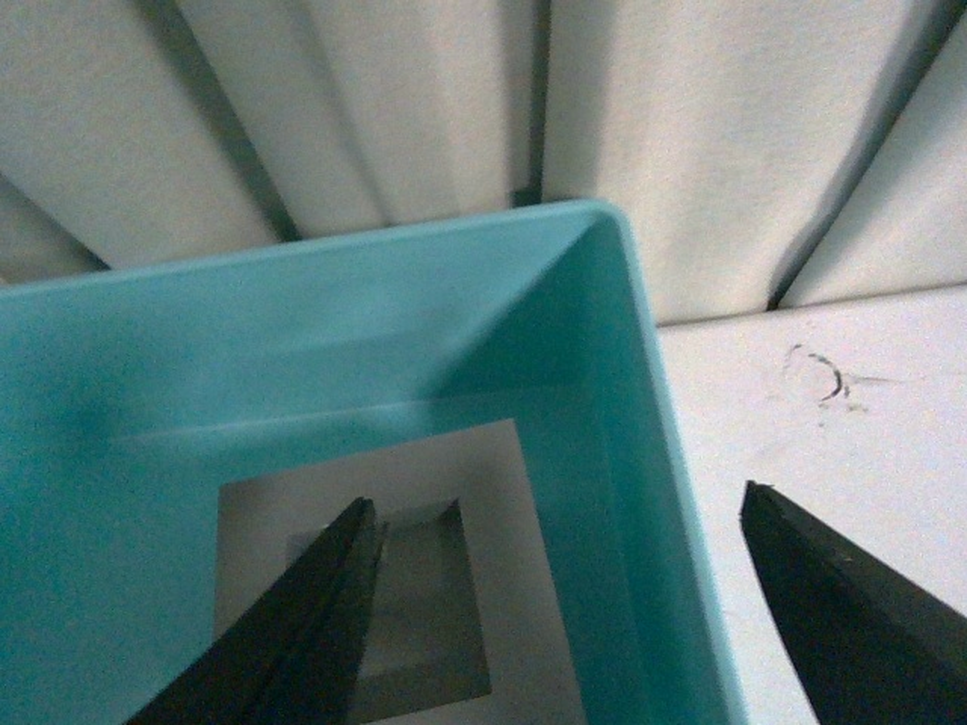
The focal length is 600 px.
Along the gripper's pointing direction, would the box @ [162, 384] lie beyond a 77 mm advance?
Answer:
yes
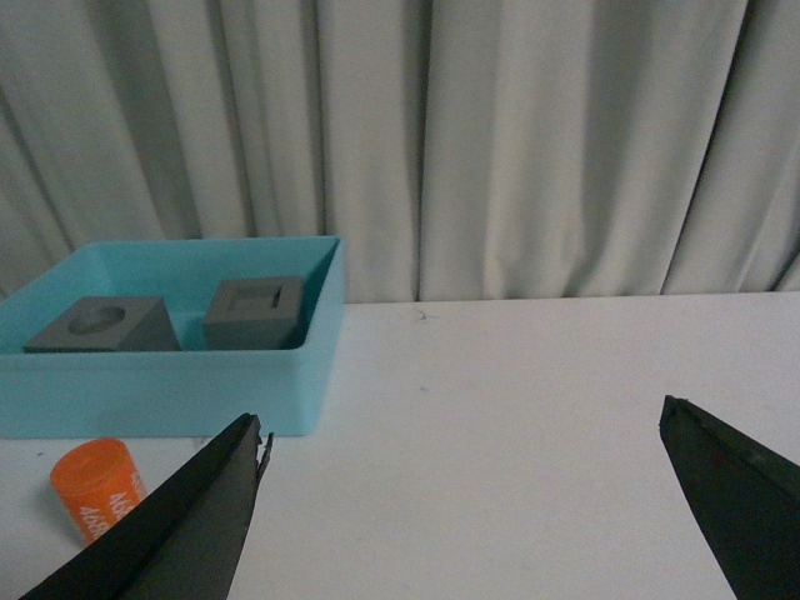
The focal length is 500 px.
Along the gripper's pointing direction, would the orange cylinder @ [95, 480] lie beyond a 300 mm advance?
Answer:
no
